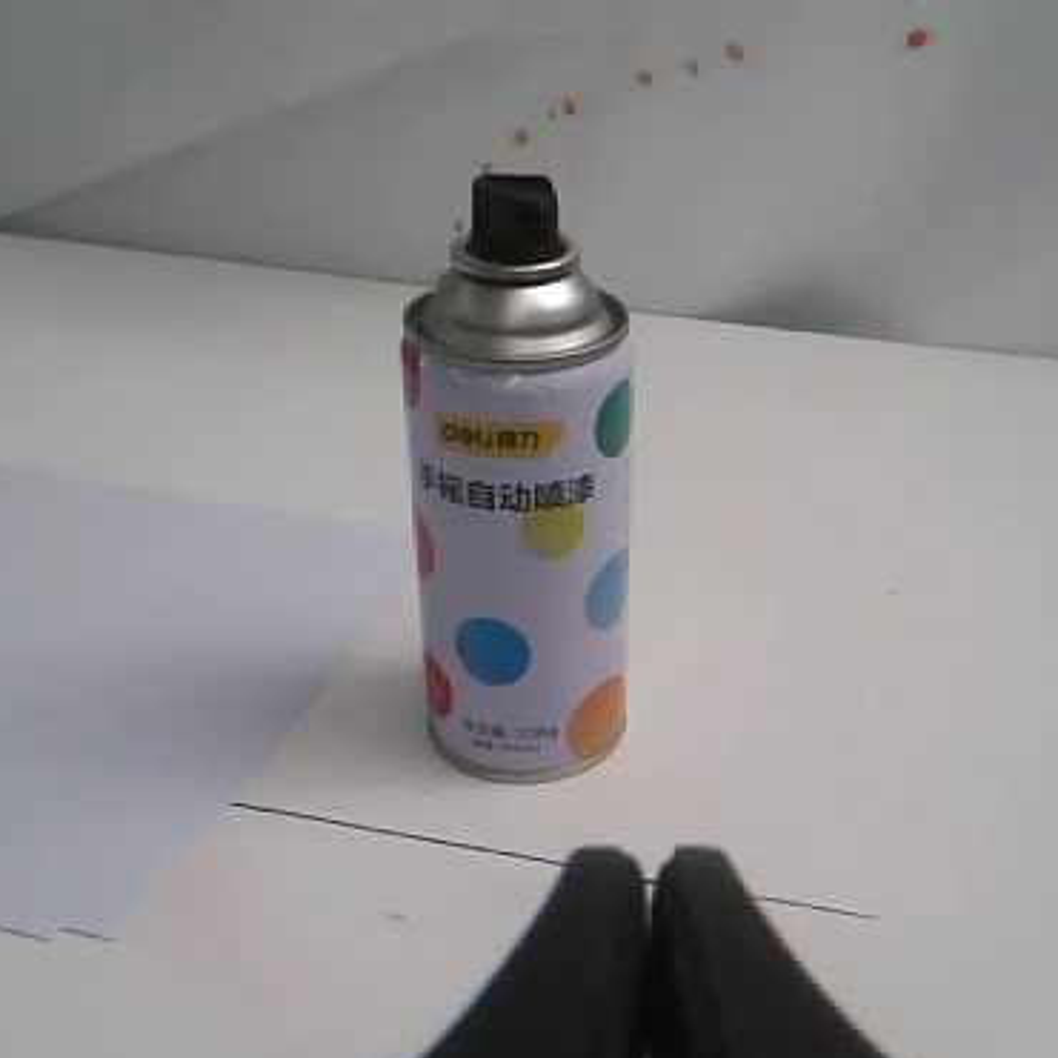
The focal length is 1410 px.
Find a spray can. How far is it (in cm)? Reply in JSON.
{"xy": [518, 364], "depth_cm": 34.1}
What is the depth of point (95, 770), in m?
0.410
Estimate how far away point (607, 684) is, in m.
0.408
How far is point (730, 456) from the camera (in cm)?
58.8
